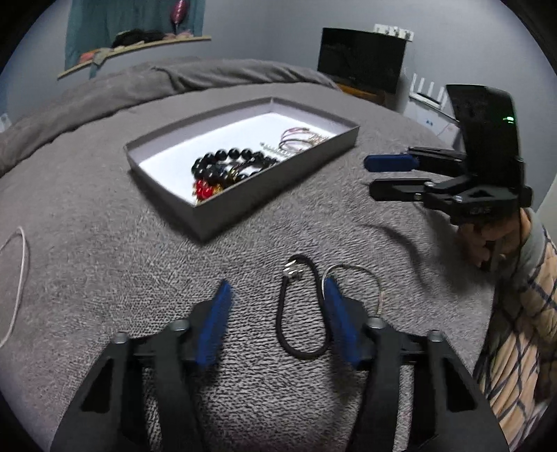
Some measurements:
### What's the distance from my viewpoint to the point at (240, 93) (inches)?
Around 21.6 in

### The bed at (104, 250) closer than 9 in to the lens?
Yes

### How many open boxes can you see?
Just one.

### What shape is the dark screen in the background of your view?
The dark screen is rectangular.

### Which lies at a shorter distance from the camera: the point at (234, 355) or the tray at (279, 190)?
The point at (234, 355)

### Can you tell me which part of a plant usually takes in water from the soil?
A plant's roots usually take in water from the soil.

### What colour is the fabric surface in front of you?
The fabric surface is grey.

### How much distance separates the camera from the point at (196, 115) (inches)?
Around 10.8 in

